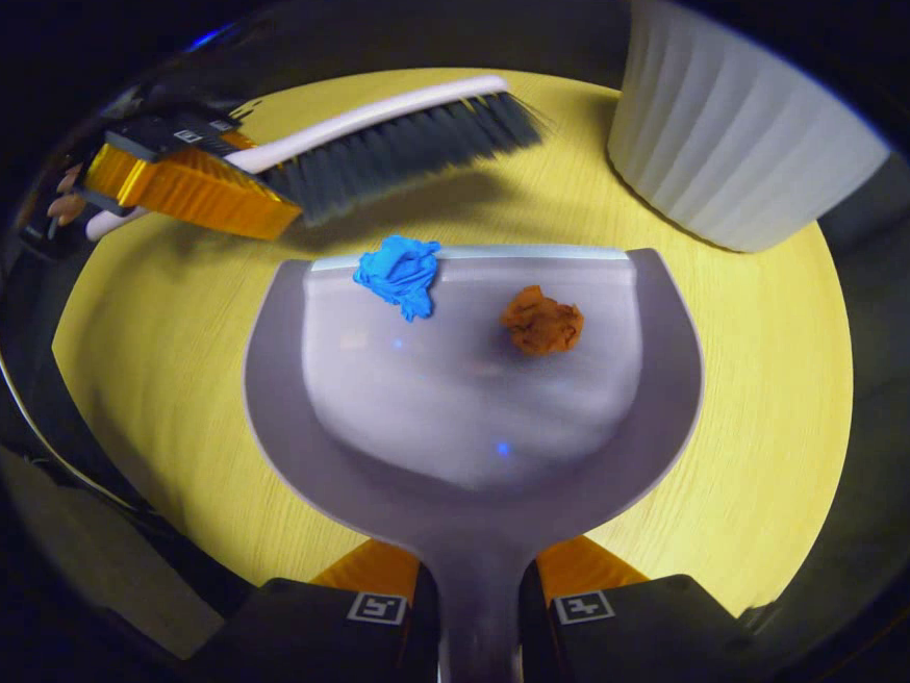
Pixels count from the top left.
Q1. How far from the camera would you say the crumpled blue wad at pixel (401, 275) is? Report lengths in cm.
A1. 16.3 cm

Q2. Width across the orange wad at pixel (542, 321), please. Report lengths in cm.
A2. 4.0 cm

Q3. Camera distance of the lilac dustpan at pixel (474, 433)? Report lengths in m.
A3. 0.161 m

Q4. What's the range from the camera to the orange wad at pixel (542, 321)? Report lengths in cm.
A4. 16.3 cm

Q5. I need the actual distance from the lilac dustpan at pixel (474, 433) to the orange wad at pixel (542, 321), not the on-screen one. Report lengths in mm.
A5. 72 mm

